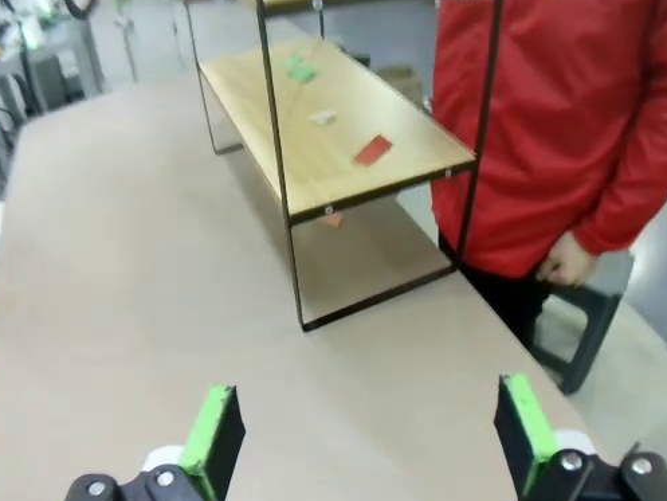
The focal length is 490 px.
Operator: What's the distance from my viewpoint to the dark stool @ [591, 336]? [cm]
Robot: 115 centimeters
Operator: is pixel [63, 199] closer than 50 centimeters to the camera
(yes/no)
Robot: no
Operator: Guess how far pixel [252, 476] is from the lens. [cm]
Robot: 41 centimeters
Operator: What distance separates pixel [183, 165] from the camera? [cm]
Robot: 76 centimeters
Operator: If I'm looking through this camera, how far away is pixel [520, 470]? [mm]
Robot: 107 millimeters
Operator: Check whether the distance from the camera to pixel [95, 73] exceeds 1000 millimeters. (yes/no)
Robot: yes
